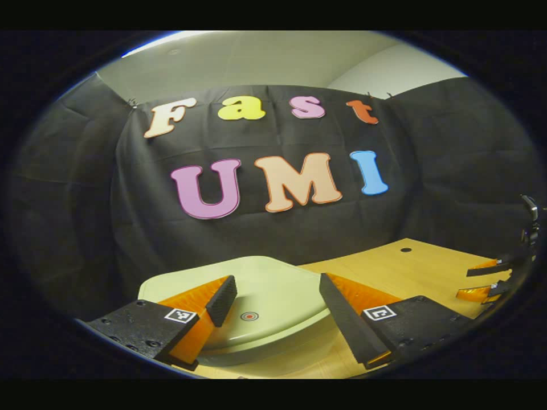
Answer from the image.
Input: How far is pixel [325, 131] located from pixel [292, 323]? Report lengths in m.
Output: My estimate is 0.937m.
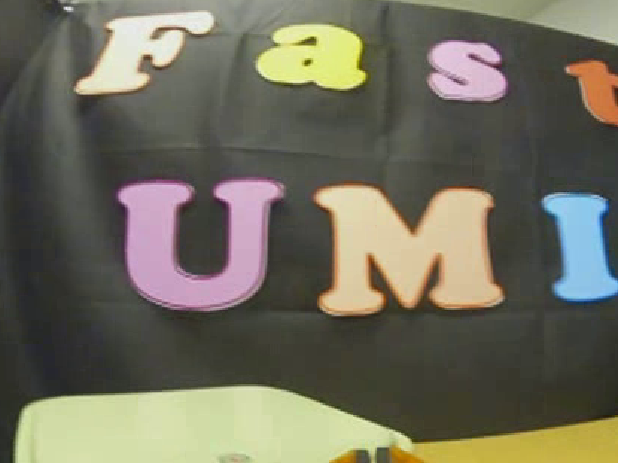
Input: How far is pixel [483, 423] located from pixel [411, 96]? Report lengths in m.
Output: My estimate is 0.805m.
